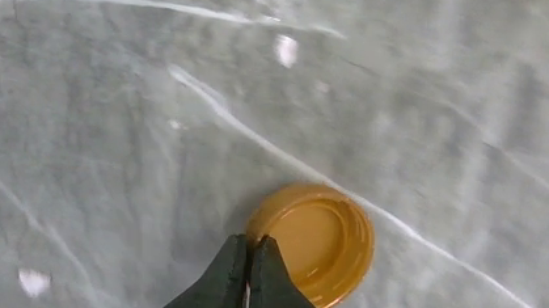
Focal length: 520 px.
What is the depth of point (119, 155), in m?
0.151
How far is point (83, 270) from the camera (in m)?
0.164
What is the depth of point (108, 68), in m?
0.140
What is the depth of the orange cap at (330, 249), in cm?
16.6
